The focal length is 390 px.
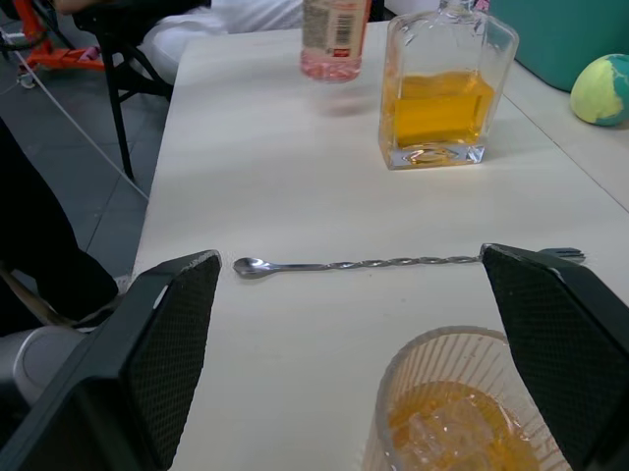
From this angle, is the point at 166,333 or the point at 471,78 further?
the point at 471,78

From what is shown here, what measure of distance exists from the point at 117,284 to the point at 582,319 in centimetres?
124.1

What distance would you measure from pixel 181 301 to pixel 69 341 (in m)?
0.374

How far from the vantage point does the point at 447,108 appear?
1.024 feet

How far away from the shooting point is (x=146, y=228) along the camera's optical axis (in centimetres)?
29.9

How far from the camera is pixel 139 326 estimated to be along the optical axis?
0.201ft

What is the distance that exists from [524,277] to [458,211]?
0.782ft

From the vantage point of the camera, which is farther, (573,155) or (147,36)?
(147,36)

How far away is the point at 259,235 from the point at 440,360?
7.03 inches

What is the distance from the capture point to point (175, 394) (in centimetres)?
7.1

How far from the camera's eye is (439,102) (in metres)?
0.309

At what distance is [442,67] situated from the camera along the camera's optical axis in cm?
29.5

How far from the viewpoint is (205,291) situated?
0.091 m

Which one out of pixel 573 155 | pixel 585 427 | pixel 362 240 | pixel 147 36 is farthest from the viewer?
pixel 147 36

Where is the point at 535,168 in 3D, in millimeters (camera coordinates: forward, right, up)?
(347, 198, 58)

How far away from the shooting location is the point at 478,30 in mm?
280

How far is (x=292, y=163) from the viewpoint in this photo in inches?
14.05

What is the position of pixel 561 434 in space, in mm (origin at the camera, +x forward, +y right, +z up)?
(73, 47, -38)

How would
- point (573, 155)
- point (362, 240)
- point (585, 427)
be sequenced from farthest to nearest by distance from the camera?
1. point (573, 155)
2. point (362, 240)
3. point (585, 427)

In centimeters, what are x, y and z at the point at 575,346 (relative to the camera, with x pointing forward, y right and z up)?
(6.8, 4.6, -2.0)

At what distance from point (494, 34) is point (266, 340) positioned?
10.48 inches

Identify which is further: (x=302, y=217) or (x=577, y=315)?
(x=302, y=217)

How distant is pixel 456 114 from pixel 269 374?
0.808 feet
